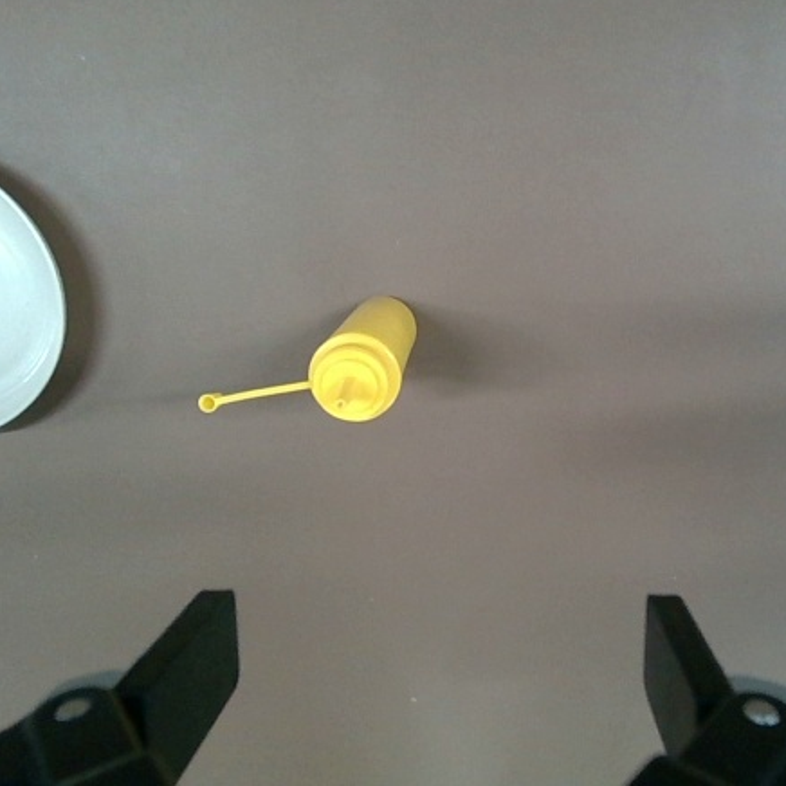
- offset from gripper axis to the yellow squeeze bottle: left by 0.055 m / up by 0.033 m
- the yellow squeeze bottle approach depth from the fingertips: 0.192 m
